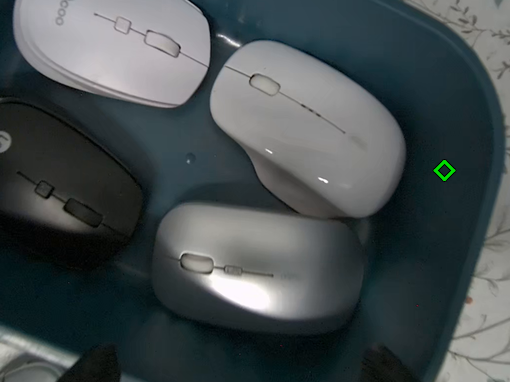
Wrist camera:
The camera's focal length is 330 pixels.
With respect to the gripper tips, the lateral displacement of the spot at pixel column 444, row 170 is 93 millimetres to the right.
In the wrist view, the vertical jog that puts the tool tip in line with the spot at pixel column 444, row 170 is 20 millimetres up.
